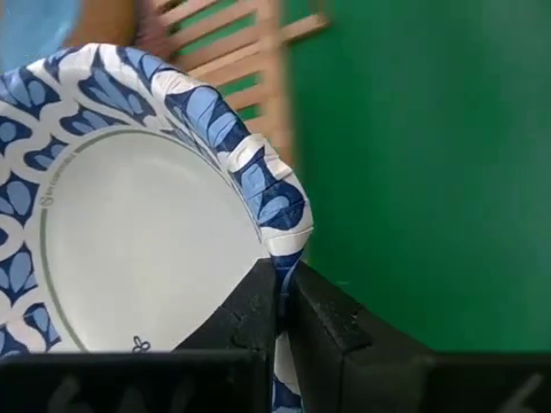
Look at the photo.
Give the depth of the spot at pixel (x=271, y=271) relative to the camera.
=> 9.5 centimetres
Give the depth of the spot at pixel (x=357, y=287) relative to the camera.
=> 41.5 centimetres
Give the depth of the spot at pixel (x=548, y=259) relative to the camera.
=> 34.1 centimetres
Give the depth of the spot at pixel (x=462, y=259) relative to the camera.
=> 37.1 centimetres
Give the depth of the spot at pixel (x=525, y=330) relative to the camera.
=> 34.3 centimetres
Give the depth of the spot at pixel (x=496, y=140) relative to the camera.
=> 37.3 centimetres
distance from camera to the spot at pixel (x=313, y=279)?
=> 9.0 centimetres
